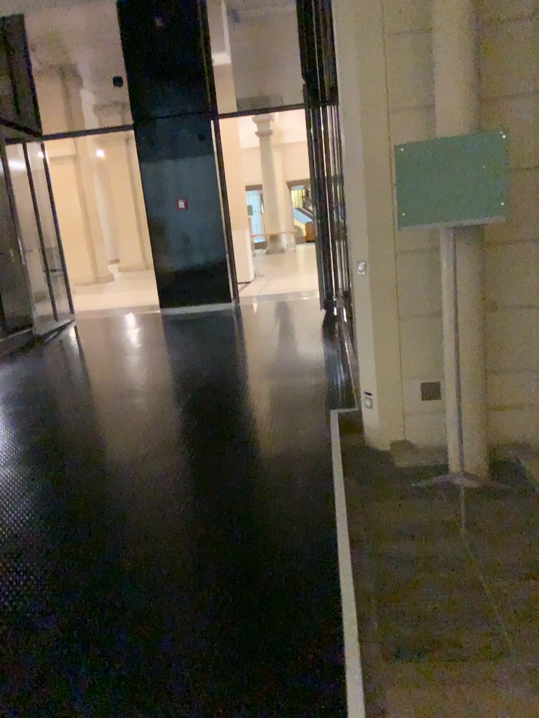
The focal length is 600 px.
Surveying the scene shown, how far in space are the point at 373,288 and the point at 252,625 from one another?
7.10 feet

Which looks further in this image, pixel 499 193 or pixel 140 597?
pixel 499 193

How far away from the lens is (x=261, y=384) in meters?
4.82

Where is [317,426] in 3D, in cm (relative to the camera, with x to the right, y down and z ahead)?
(31, 46, 396)

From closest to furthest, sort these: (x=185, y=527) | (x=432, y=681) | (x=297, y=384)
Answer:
1. (x=432, y=681)
2. (x=185, y=527)
3. (x=297, y=384)

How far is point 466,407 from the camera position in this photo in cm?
351

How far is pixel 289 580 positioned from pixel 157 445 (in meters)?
1.72

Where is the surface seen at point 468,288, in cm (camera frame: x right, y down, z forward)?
(104, -36, 313)

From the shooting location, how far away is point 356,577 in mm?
2533

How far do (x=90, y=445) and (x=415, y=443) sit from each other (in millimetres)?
2168

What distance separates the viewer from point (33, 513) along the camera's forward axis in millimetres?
3285

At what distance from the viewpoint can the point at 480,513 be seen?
2.98 m

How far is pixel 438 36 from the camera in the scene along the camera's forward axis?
2.89m

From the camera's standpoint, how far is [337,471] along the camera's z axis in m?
3.07

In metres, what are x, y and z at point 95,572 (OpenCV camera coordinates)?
(-0.78, 0.96, 2.67)

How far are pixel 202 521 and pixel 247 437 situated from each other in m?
1.00

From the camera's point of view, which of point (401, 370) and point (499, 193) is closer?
point (499, 193)

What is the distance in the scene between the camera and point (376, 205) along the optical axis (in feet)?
11.6

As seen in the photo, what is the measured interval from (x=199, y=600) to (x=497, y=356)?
2.36 m

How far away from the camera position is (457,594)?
2383mm

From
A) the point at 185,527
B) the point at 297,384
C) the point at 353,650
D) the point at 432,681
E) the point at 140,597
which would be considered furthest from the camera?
the point at 297,384

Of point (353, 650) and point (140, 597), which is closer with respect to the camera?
point (353, 650)

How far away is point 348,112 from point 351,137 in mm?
140
